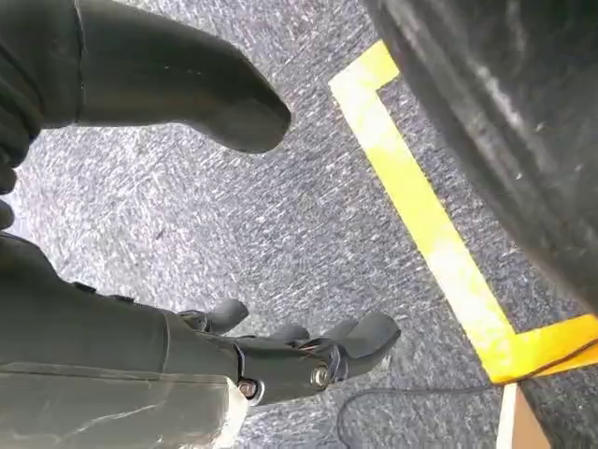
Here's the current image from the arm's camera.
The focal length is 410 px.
Determine whether the spot at pixel [256, 247] is positioned farther from the camera than the spot at pixel [423, 406].
Options: No | Yes
=> Yes
Find which of the spot at pixel [394, 213] and the spot at pixel [265, 287] lies farther from the camera.
Options: the spot at pixel [394, 213] | the spot at pixel [265, 287]
=> the spot at pixel [265, 287]
Tell me the distance between the camera and the spot at pixel [350, 83].
Options: 674 mm | 983 mm
=> 674 mm
Along the viewing direction, how far away is the spot at pixel [381, 61]?
Options: 1362 mm | 644 mm | 937 mm
=> 644 mm
Distance, the spot at pixel [256, 247] to the spot at pixel [350, 83]?
Options: 354 mm | 114 mm | 243 mm | 166 mm
=> 354 mm
What's the distance to the spot at pixel [299, 80] from the camera position?
Options: 721 mm | 2054 mm | 427 mm | 1217 mm
=> 721 mm
Please estimate how far the spot at pixel [423, 406] lies from the spot at pixel [265, 287].
Options: 354 mm | 691 mm
=> 354 mm
Using depth, how far is the spot at pixel [381, 61] from the spot at pixel [299, 80]?
Options: 78 mm | 40 mm | 21 mm | 151 mm
=> 151 mm
